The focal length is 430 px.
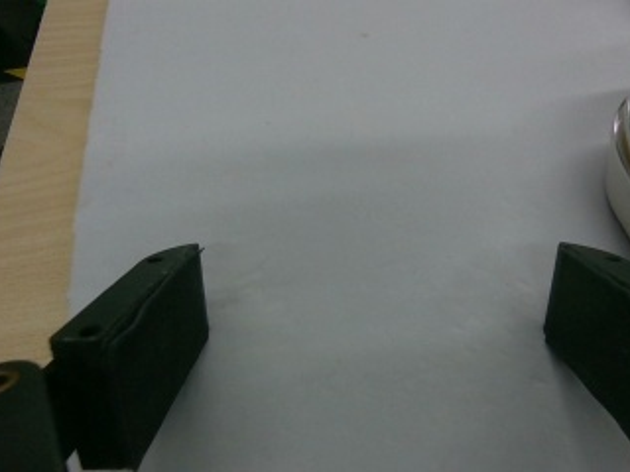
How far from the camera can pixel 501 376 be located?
92 mm

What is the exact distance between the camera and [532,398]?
81 millimetres

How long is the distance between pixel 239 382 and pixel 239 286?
21 mm

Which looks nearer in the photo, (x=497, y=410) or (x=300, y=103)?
(x=497, y=410)

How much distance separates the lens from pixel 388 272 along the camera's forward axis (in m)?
0.103

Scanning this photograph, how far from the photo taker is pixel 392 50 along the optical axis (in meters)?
0.149

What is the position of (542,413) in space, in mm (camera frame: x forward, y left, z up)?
(79, -44, -35)

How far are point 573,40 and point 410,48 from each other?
6.0 centimetres

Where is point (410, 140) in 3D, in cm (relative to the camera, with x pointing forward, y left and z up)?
(12.9, -2.9, 2.9)

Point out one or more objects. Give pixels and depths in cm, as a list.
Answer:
- pale mat (349, 156): 12.7 cm

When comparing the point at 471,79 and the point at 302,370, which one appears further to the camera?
the point at 471,79

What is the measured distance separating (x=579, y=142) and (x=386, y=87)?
0.063 meters

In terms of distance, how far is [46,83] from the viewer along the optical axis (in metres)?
0.176

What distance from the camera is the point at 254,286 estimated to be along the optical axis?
96mm

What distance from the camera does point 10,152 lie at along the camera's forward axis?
0.159 m

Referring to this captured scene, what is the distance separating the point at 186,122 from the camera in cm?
13.7

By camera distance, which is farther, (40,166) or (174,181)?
(40,166)

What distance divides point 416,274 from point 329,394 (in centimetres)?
3.3
